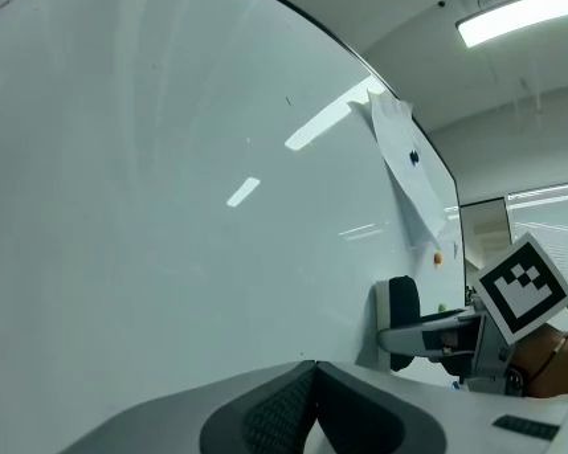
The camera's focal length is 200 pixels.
- extra depth of the point at (368, 228) over the point at (249, 351): 11 cm.
- depth at the point at (284, 356): 14 cm.
- the point at (233, 237) camera distance: 15 cm.
- the point at (360, 88) camera range: 31 cm.
- nearer to lens (the point at (438, 197) / the point at (228, 253)): The point at (228, 253).
